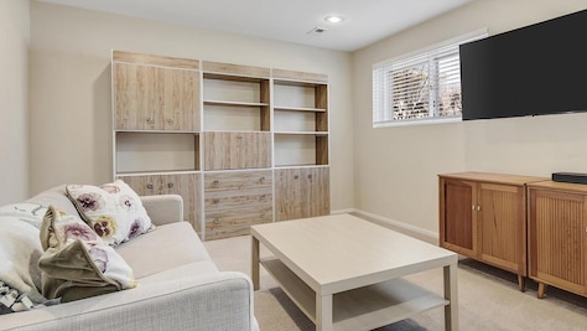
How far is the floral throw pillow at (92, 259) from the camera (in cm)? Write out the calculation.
Edges: (38, 273), (134, 273)
Actual size ≈ 25.8 cm
Size in pixels = 134 − 38 = 96 px
Focal length ≈ 340 px
Distance from the camera = focal length × actual size / size in pixels = 340 × 25.8 / 96 = 91.4 cm
